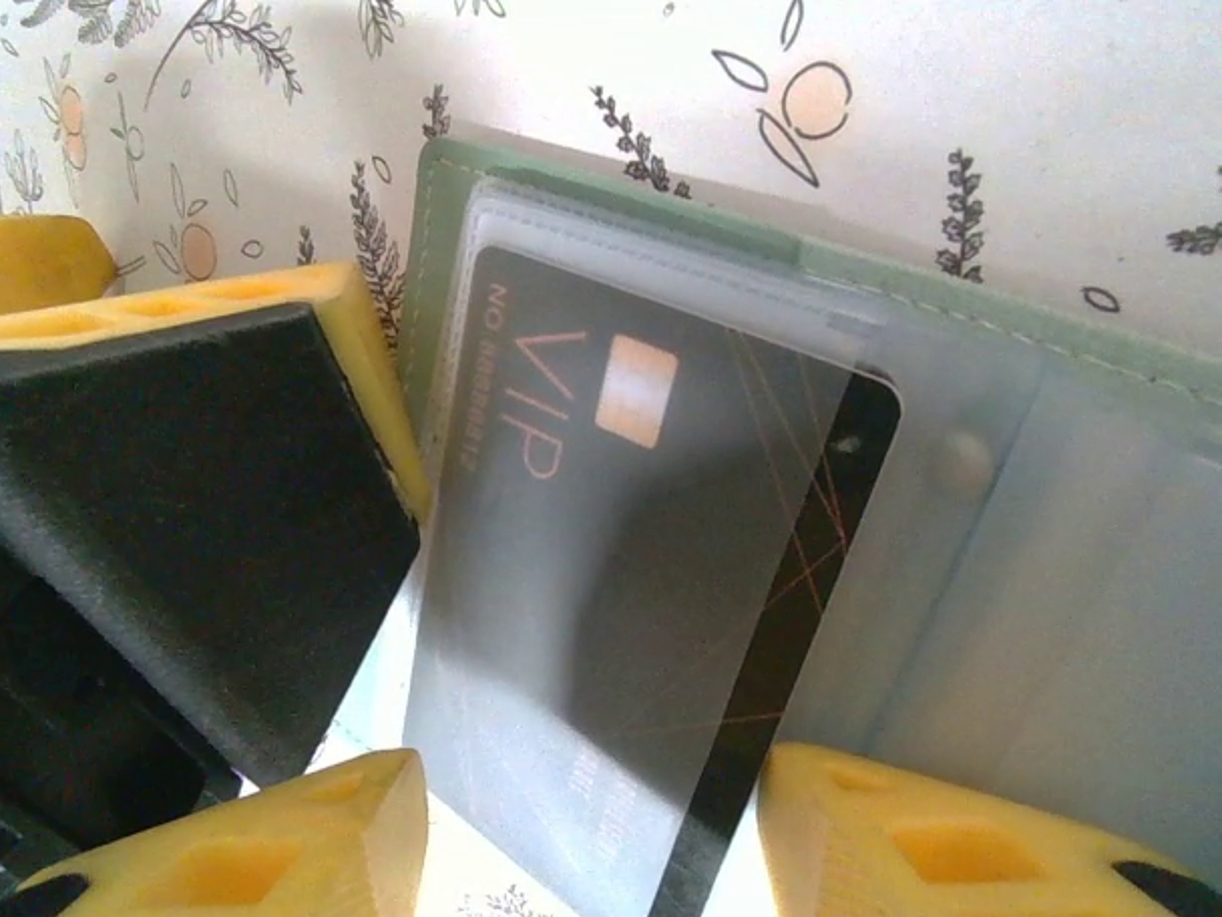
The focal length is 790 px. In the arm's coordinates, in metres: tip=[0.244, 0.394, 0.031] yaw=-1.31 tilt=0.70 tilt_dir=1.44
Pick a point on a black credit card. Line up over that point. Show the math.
Black credit card: pixel (620, 584)
Where the gripper would land: (633, 751)
Error right in the image: about -0.001 m
Error up in the image: about 0.023 m
Image right, in the arm's axes = (cos(yaw), sin(yaw)) = (cos(-1.31), sin(-1.31)) = (0.258, -0.966)
Image up, in the arm's axes = (-sin(yaw), cos(yaw)) = (0.966, 0.258)
Move = error right * image right + error up * image up = -0.001 * (0.258, -0.966) + 0.023 * (0.966, 0.258) = (0.022, 0.007) m
Target = tip + move = (0.244, 0.394) + (0.022, 0.007) = (0.266, 0.401) m
Distance to move = sqrt(0.022^2 + 0.007^2) = 0.023 m
Lined up already (within 0.02 m)? 0.023 >= 0.02, so no
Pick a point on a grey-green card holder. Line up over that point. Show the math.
Grey-green card holder: pixel (740, 224)
Where the gripper would land: (633, 751)
Error right in the image: about 0.010 m
Error up in the image: about 0.065 m
Image right, in the arm's axes = (cos(yaw), sin(yaw)) = (cos(-1.31), sin(-1.31)) = (0.258, -0.966)
Image up, in the arm's axes = (-sin(yaw), cos(yaw)) = (0.966, 0.258)
Move = error right * image right + error up * image up = 0.010 * (0.258, -0.966) + 0.065 * (0.966, 0.258) = (0.065, 0.007) m
Target = tip + move = (0.244, 0.394) + (0.065, 0.007) = (0.309, 0.401) m
Distance to move = sqrt(0.065^2 + 0.007^2) = 0.065 m
Lined up already (within 0.02 m)? 0.065 >= 0.02, so no
